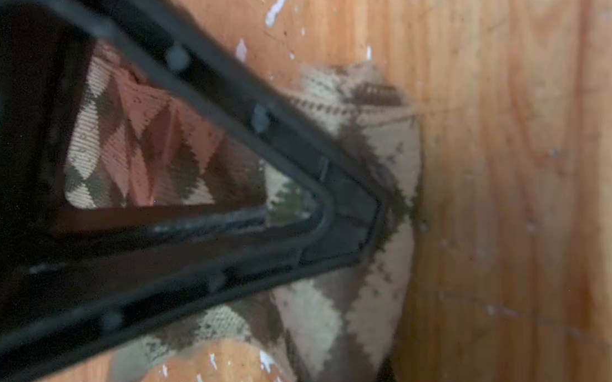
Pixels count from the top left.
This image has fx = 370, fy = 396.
Depth-wise, of point (228, 377) and point (565, 148), the nearer is point (565, 148).
Measured from the camera, point (380, 32) is 0.088 m away.
A string stretched from point (228, 377) to point (551, 125) would measure 0.149 m.
Comparing point (388, 31) with point (281, 57), the object at greater depth is point (281, 57).
Measured from the camera, point (281, 244) is 0.068 m away.
The range from the camera to point (551, 125) is 0.066 m.
Point (565, 148) and point (380, 32) sit about 0.048 m from each other.
